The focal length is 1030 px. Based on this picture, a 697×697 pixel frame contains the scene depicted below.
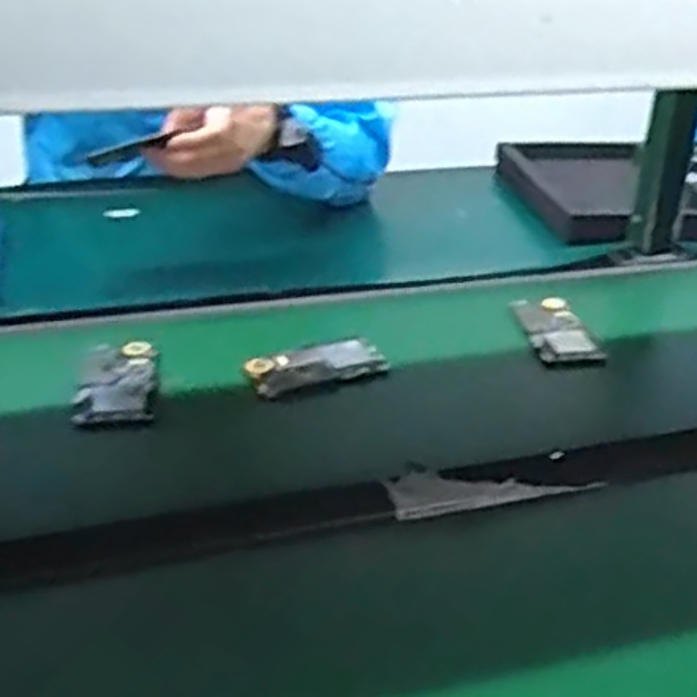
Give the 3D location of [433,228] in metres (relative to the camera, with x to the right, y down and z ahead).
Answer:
(0.112, -0.157, 1.336)

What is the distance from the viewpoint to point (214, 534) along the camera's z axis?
2.420 ft

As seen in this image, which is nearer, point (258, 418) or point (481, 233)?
point (258, 418)

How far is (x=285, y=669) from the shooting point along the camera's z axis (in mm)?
733

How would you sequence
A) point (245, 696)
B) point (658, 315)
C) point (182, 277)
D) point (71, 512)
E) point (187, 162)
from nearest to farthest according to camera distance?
point (245, 696), point (71, 512), point (187, 162), point (658, 315), point (182, 277)

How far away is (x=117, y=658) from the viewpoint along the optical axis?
70.9cm

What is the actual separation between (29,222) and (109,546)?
0.597 m

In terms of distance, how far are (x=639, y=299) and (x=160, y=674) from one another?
68.3 centimetres

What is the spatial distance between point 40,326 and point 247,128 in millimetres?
279

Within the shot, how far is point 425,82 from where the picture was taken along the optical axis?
27.9cm

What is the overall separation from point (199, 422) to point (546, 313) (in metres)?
0.365

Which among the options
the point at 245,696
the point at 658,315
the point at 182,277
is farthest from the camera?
the point at 182,277

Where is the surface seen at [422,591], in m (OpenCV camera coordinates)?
(0.055, 0.179, 0.760)

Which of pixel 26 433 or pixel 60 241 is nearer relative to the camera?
pixel 26 433

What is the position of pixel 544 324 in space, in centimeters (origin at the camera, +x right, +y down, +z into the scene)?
(19.5, -2.4, 101.3)

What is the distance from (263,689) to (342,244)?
2.182 feet

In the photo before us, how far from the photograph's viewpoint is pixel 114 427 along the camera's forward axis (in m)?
0.885

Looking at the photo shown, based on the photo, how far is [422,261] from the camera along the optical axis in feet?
4.279

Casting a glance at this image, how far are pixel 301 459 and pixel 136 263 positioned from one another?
0.449m

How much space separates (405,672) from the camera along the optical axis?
0.747 m

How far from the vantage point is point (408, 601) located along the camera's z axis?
0.756 m

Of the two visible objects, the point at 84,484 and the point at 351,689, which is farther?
the point at 84,484

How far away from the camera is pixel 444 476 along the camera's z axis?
31.15 inches
